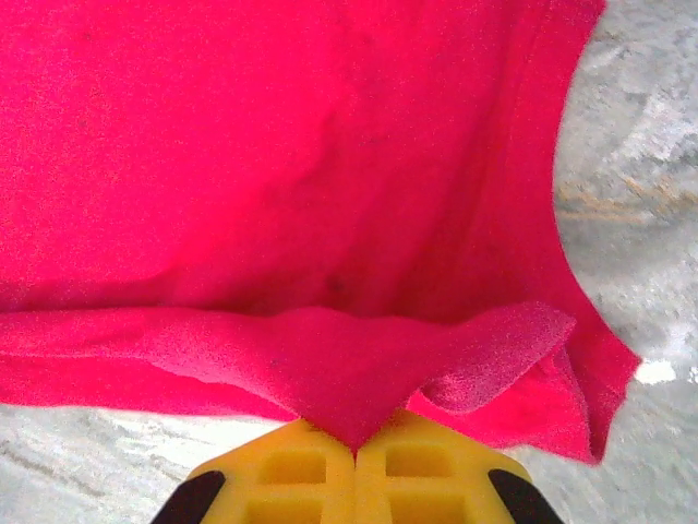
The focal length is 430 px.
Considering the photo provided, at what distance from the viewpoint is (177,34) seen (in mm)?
212

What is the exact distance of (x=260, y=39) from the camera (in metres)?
0.201

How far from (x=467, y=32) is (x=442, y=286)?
112 mm

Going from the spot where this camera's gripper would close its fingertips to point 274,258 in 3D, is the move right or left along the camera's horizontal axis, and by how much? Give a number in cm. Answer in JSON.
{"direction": "left", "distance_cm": 4.2}

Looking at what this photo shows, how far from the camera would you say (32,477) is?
0.368 m

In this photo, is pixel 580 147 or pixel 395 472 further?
pixel 580 147

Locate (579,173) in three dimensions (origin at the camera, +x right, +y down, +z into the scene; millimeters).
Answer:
(99, -39, 182)

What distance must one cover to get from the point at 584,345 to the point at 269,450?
0.172m

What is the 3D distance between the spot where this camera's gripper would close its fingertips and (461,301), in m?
0.123

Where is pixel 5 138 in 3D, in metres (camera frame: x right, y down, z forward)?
(-0.213, -0.077, 0.261)

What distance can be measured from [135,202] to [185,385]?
0.116m

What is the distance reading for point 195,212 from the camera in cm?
23.7

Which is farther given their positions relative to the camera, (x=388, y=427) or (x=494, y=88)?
(x=494, y=88)

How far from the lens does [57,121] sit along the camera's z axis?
0.815ft

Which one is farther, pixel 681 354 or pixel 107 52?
pixel 107 52

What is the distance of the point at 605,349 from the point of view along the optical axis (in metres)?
0.193

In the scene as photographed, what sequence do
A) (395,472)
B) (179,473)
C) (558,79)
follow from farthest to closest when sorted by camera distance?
(179,473) → (558,79) → (395,472)

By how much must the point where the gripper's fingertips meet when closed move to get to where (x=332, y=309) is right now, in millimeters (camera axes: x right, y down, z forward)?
(-10, -12, 121)

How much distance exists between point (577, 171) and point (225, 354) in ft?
0.600

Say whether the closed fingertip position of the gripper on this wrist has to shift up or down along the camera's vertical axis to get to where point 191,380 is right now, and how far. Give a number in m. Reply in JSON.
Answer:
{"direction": "down", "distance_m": 0.037}

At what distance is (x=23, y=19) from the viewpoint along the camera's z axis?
0.235m

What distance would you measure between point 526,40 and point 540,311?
11.2 cm

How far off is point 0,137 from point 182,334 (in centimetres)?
17.4

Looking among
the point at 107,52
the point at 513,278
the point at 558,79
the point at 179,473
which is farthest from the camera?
the point at 179,473

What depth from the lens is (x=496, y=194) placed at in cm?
19.1

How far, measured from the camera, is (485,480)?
2.36 inches

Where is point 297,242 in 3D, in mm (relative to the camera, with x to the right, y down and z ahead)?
(-28, -10, 225)
